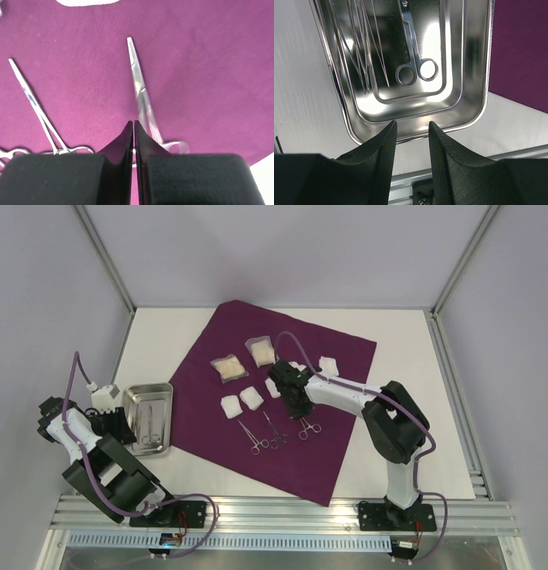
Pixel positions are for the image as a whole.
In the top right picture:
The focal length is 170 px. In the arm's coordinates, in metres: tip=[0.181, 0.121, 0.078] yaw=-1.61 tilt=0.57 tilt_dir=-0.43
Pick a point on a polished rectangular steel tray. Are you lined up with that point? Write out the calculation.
Polished rectangular steel tray: pixel (473, 64)
Spot straight below the gripper: (399, 101)
Gap right in the picture ≈ 0.087 m
Gap up in the picture ≈ 0.047 m
Picture right, in the arm's axes = (cos(yaw), sin(yaw)) = (cos(-1.61), sin(-1.61)) = (-0.039, -0.999)
Picture up, in the arm's axes = (-sin(yaw), cos(yaw)) = (0.999, -0.039)
Move = gap right * picture right + gap up * picture up = 0.087 * (-0.039, -0.999) + 0.047 * (0.999, -0.039) = (0.044, -0.089) m
Target = tip + move = (0.181, 0.121) + (0.044, -0.089) = (0.225, 0.032) m
Length of the move = sqrt(0.044^2 + (-0.089)^2) = 0.099 m
Lined up (within 0.02 m)? 0.099 >= 0.02, so no
